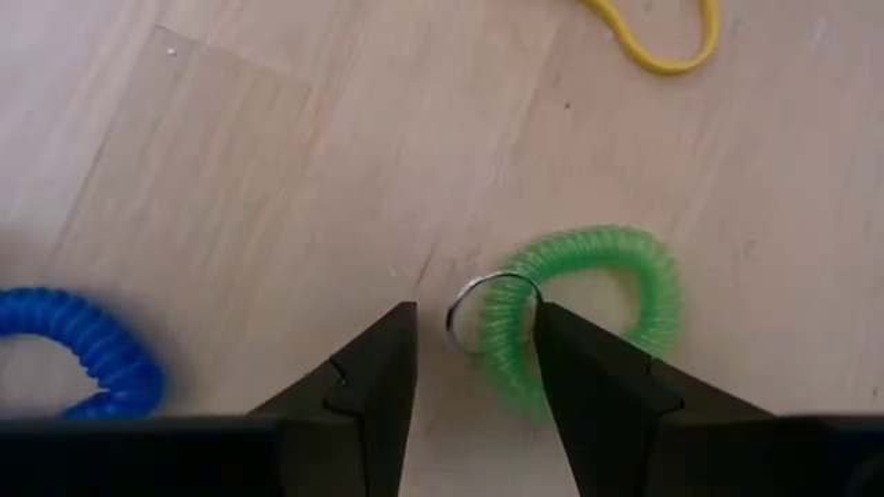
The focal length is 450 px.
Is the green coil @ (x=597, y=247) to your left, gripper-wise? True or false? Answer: false
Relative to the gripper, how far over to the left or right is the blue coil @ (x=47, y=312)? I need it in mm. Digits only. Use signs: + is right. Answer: -93
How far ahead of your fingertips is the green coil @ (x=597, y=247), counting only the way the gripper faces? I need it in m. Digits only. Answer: 0.008
